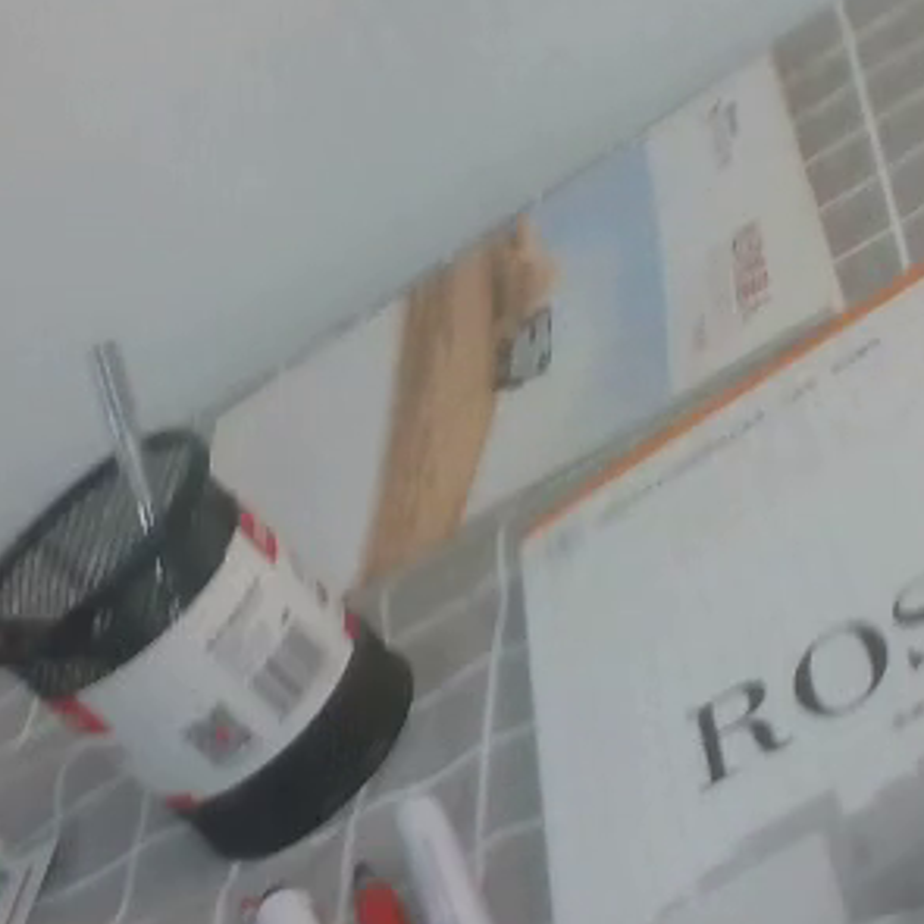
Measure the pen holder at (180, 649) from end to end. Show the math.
True size ~ 12.3 cm
Edge pixels: (46, 507), (343, 804)
Size in pixels = sqrt((343 - 46)**2 + (804 - 507)**2) = 420 px
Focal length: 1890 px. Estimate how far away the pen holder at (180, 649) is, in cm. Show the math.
Distance = focal length * true size / size in pixels = 1890 * 12.3 / 420 = 55.4 cm
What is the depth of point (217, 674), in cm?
52.0
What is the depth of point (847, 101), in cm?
66.0
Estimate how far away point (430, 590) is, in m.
0.598
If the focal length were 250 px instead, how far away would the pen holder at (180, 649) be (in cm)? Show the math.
Distance = focal length * true size / size in pixels = 250 * 12.3 / 420 = 7.3 cm
